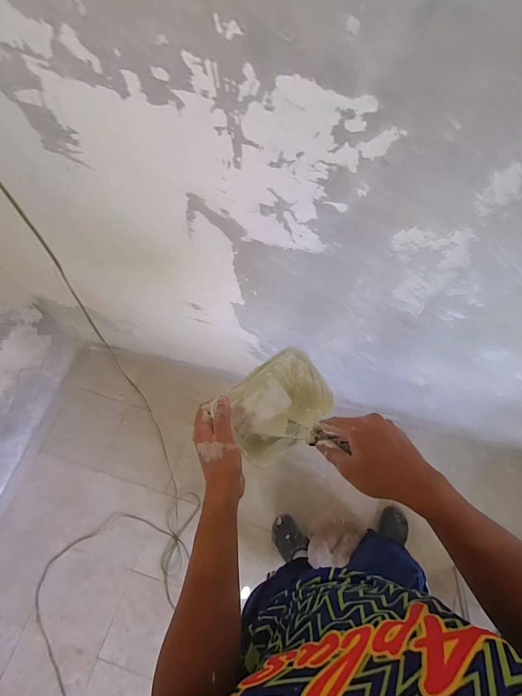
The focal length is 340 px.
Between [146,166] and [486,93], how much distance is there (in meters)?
0.47

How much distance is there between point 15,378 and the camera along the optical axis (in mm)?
1279

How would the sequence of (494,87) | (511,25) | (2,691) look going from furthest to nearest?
(2,691), (494,87), (511,25)

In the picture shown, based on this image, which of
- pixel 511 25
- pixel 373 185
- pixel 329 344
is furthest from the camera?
pixel 329 344

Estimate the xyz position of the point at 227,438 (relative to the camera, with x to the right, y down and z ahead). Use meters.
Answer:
(-0.042, 0.119, 0.432)

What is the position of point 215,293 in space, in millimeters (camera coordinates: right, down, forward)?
(-112, -128, 894)

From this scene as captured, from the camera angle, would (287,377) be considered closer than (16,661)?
Yes

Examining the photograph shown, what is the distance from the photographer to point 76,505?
130.9 centimetres

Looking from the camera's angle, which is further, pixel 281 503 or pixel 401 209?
pixel 281 503

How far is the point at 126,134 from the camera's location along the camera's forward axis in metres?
0.56

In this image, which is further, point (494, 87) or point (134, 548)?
point (134, 548)

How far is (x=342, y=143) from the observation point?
46.1 cm

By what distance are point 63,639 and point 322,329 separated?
58.70 inches

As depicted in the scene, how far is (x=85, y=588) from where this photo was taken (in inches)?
49.61

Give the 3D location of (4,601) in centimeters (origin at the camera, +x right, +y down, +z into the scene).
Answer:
(-97.9, 98.0, 125.4)

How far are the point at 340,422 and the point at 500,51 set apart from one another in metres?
0.39

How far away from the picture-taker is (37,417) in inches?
55.43

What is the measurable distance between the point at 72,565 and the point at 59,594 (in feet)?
0.37

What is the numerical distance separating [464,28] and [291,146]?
8.17 inches

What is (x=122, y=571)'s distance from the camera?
1.27m

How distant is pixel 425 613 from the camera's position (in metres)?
0.29

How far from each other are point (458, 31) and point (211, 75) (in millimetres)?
260

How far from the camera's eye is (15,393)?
1291mm
